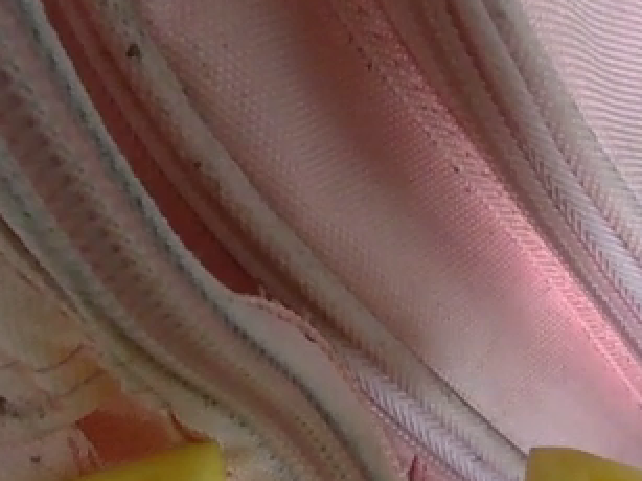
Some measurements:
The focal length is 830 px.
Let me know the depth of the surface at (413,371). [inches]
About 4.1 in.
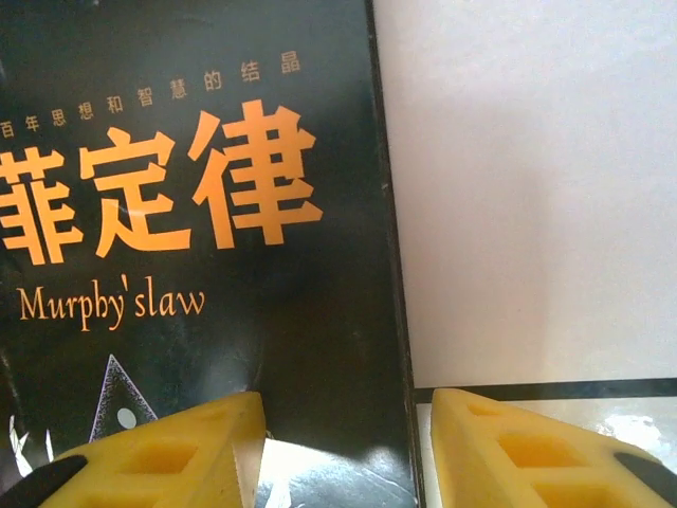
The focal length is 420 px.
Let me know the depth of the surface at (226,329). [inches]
About 3.6 in.
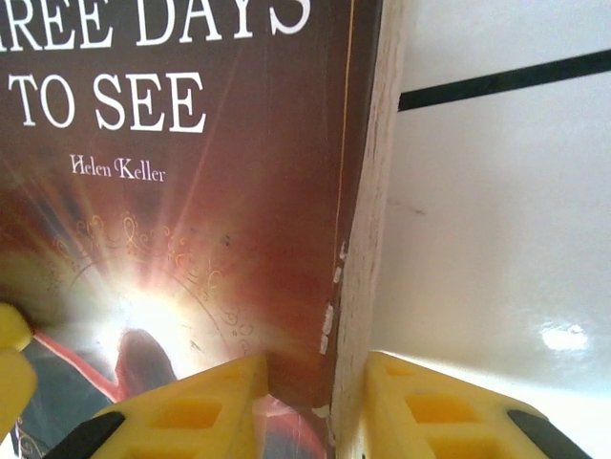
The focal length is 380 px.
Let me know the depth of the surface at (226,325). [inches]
About 3.7 in.
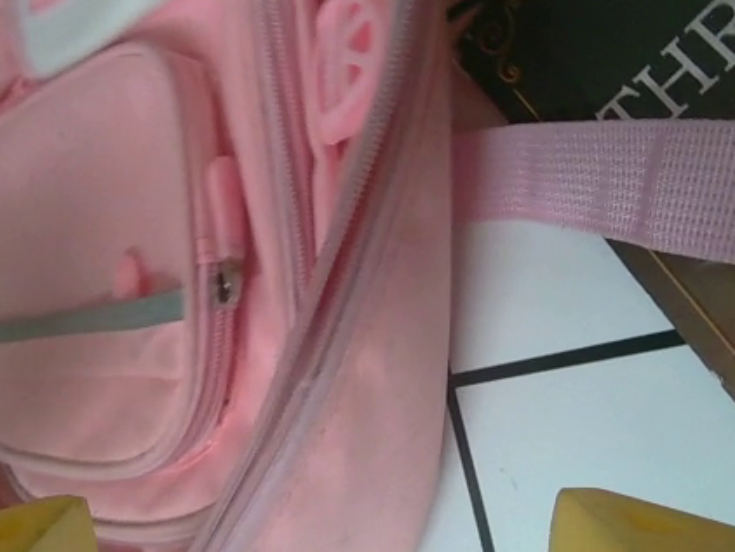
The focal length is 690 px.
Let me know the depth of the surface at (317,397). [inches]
About 6.3 in.
